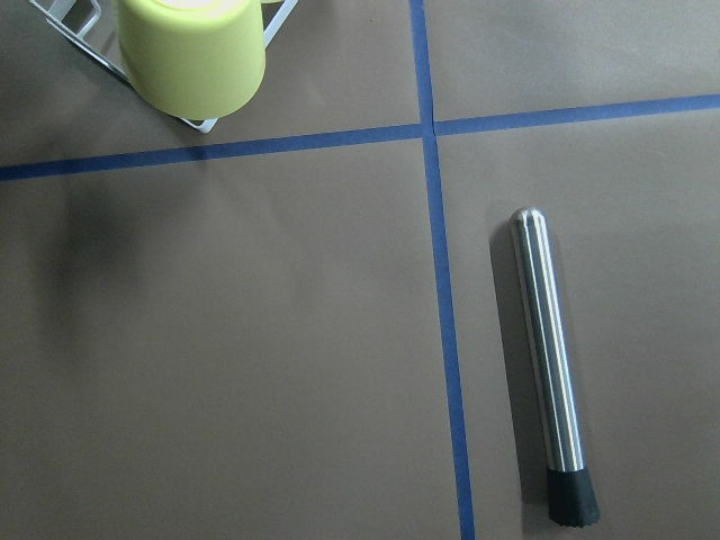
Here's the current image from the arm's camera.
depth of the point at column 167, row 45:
22.0 cm
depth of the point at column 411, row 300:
35.9 cm
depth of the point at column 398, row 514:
35.8 cm
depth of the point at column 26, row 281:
35.9 cm
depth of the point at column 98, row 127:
35.9 cm
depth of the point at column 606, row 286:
35.8 cm
